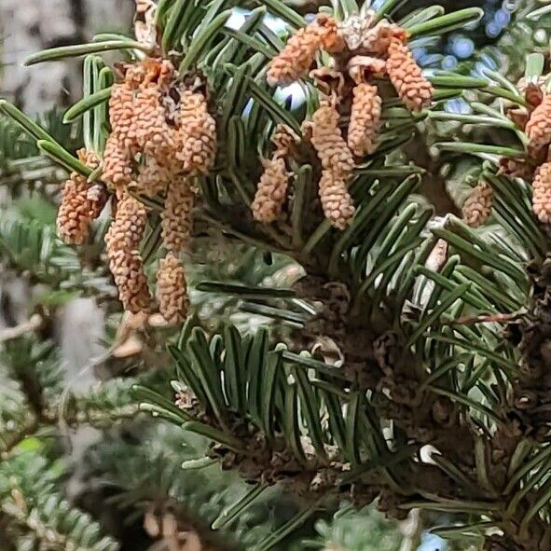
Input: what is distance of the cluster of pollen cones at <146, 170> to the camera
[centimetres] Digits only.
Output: 27
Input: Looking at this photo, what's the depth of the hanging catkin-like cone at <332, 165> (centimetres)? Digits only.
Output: 26
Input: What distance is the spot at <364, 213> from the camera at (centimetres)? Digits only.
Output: 29
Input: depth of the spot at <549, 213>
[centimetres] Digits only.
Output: 26
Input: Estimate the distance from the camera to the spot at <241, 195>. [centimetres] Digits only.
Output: 29
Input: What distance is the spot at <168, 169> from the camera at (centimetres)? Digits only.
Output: 27
